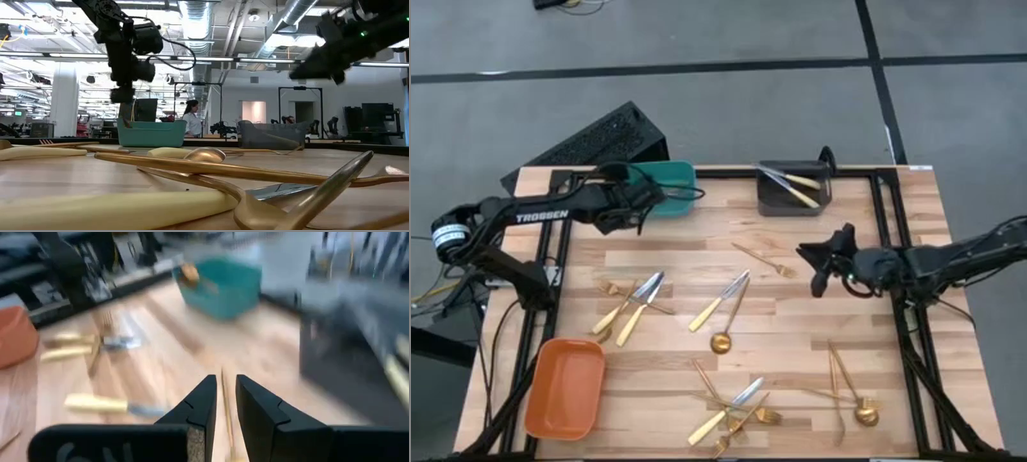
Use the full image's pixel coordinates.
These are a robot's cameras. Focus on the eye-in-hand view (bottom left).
How far off are the gripper fingertips from the slim gold handle @ (x=226, y=404), in mm? Answer: ~198 mm
